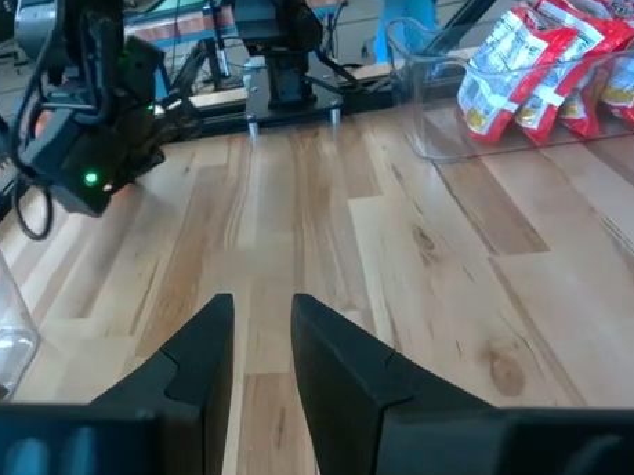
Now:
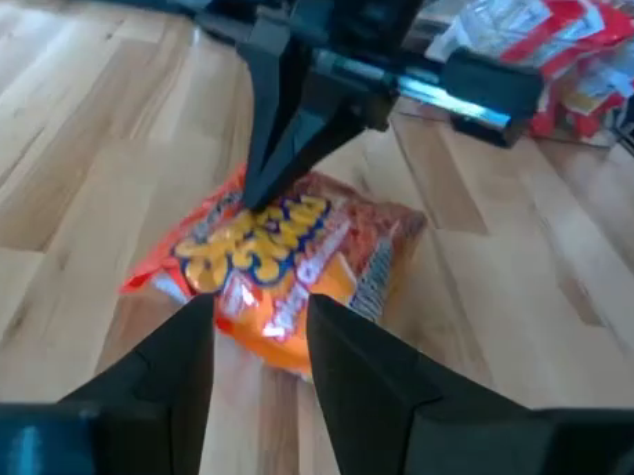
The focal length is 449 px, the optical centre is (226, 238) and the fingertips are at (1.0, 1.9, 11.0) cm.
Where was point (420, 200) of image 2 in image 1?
[476, 235]
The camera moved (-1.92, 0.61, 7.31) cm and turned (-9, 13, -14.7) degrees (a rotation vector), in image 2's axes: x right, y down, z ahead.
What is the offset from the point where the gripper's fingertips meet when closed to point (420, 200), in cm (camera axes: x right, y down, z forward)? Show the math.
Match in image 1: (476, 235)
Lens distortion: small
With the camera's turn undone = (476, 235) rotated by (9, -13, 14.7) degrees = (359, 214)
Parallax in x = 359 − 420 = -61 px
Pixels from centre = 359 − 226 = 133 px
Depth = (focal length × move right − pixels from centre × move ahead) / parallax = (449 × (-1.92) − 133 × 7.31) / (-61) = (-862.08 − 972.23) / (-61) = -1834.31 / (-61) = 30.1 cm
Right of the camera = (x − centre x) × depth / focal length = (420 − 226) × 30.1 / 449 = 13.0 cm
Down from the camera = (y − centre y) × depth / focal length = (200 − 238) × 30.1 / 449 = -2.5 cm
From the fingertips = (right, down, depth) − fingertips = (13.0, -2.5, 30.1) − (1.0, 1.9, 11.0) = (12.0, -4.4, 19.1) cm
Between the fingers? no
